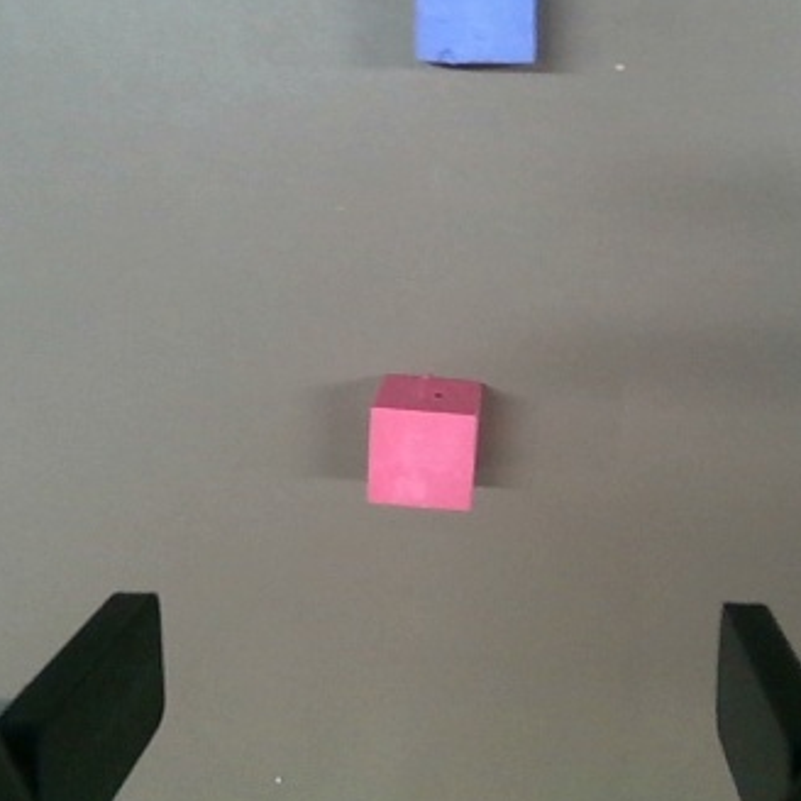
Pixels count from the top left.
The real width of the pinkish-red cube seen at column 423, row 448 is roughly 6 centimetres.
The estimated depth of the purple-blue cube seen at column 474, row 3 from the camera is 48 centimetres.
